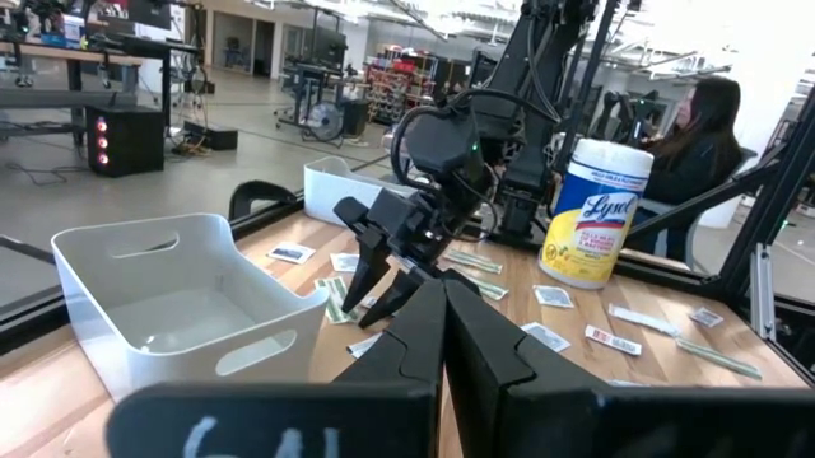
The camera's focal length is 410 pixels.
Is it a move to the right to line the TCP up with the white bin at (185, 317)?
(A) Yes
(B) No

B

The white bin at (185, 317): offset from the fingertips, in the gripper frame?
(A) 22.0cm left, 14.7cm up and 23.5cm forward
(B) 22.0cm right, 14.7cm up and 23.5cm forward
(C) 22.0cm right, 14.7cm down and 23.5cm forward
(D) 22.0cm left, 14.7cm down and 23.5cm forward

D

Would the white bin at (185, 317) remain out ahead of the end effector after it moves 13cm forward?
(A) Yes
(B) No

A

